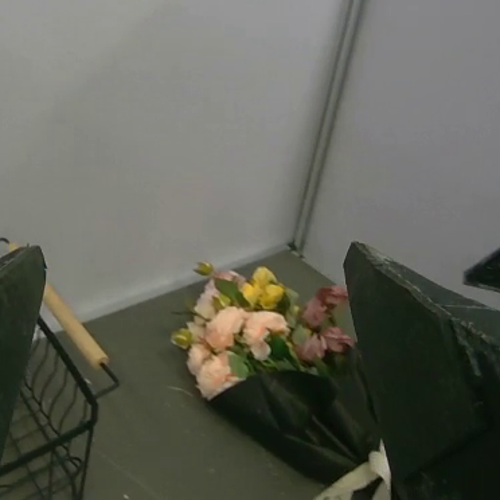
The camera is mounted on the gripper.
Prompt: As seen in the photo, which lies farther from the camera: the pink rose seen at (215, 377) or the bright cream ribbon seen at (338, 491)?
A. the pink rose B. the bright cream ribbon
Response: A

